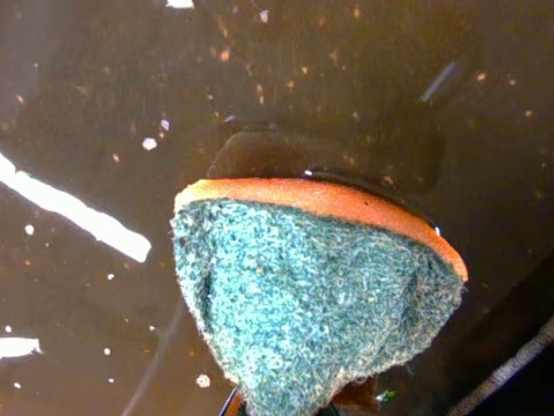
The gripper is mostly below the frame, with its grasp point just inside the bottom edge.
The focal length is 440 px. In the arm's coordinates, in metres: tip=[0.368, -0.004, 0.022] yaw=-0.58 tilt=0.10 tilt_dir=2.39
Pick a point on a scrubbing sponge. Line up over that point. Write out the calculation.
Scrubbing sponge: pixel (308, 292)
Spot straight below the gripper: (288, 329)
Error right in the image ≈ 0.006 m
Error up in the image ≈ 0.036 m
Image right, in the arm's axes = (cos(yaw), sin(yaw)) = (cos(-0.58), sin(-0.58)) = (0.836, -0.548)
Image up, in the arm's axes = (-sin(yaw), cos(yaw)) = (0.548, 0.836)
Move = error right · image right + error up · image up = 0.006 · (0.836, -0.548) + 0.036 · (0.548, 0.836) = (0.025, 0.027) m
New position = tip + move = (0.368, -0.004) + (0.025, 0.027) = (0.393, 0.023) m
Distance to move = √(0.025² + 0.027²) = 0.037 m
Lined up already (within 0.02 m)? 0.037 ≥ 0.02, so no
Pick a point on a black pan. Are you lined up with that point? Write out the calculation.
Black pan: pixel (24, 122)
Spot straight below the gripper: (288, 329)
Error right in the image ≈ -0.062 m
Error up in the image ≈ 0.054 m
Image right, in the arm's axes = (cos(yaw), sin(yaw)) = (cos(-0.58), sin(-0.58)) = (0.836, -0.548)
Image up, in the arm's axes = (-sin(yaw), cos(yaw)) = (0.548, 0.836)
Move = error right · image right + error up · image up = -0.062 · (0.836, -0.548) + 0.054 · (0.548, 0.836) = (-0.022, 0.079) m
New position = tip + move = (0.368, -0.004) + (-0.022, 0.079) = (0.346, 0.075) m
Distance to move = √((-0.022)² + 0.079²) = 0.082 m
Lined up (within 0.02 m)? 0.082 ≥ 0.02, so no
